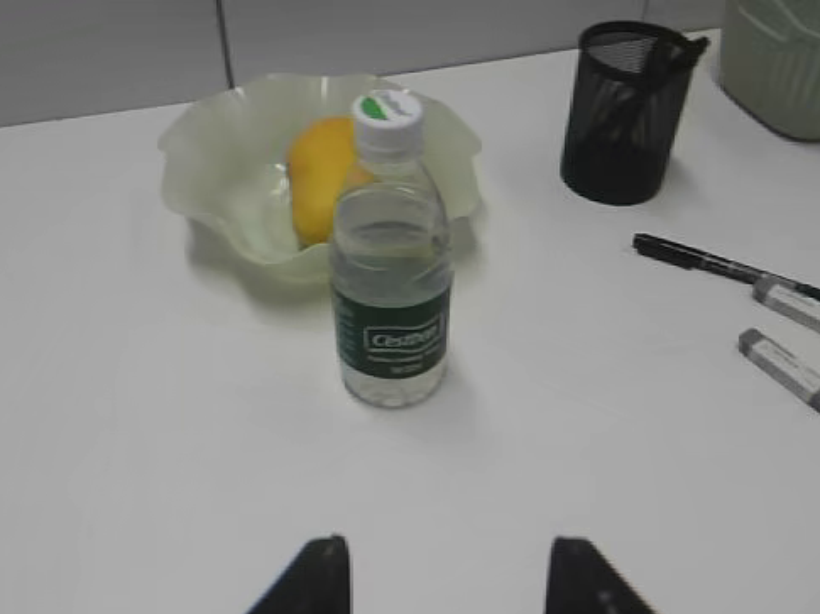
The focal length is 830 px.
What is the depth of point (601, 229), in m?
0.59
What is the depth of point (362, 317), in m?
0.42
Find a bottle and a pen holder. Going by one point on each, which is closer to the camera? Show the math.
Bottle: pixel (391, 274), depth ≈ 39.8 cm
Pen holder: pixel (633, 80), depth ≈ 54.0 cm
Depths: 39.8 < 54.0
Answer: bottle
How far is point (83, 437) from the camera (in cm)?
44.4
